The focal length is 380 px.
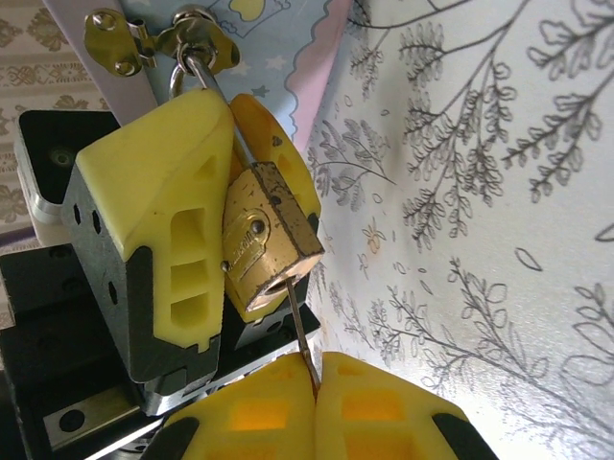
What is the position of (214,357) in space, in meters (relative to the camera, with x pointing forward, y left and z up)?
(0.110, 0.028, -0.038)

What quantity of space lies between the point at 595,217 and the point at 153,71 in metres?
0.114

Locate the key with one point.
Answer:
(299,337)

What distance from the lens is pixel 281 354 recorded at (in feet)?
0.467

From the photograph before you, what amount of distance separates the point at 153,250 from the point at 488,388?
7.8cm

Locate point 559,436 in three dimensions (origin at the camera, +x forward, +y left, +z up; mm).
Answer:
(62, -42, -34)

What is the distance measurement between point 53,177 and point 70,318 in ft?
0.191

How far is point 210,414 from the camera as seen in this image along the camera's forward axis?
65mm

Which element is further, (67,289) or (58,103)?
(58,103)

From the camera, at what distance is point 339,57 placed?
131 millimetres

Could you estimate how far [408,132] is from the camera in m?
0.094

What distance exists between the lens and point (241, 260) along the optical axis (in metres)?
0.091

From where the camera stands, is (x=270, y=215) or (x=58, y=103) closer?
(x=270, y=215)

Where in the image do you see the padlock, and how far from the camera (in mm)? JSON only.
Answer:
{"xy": [267, 239], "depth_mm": 84}

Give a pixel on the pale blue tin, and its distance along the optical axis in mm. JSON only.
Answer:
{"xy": [279, 33], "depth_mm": 112}

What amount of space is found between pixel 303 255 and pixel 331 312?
5.29 inches

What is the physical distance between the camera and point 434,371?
0.101 metres

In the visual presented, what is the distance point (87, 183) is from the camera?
0.287 feet

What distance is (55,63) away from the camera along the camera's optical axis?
25.46 inches

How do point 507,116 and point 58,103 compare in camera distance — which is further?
point 58,103
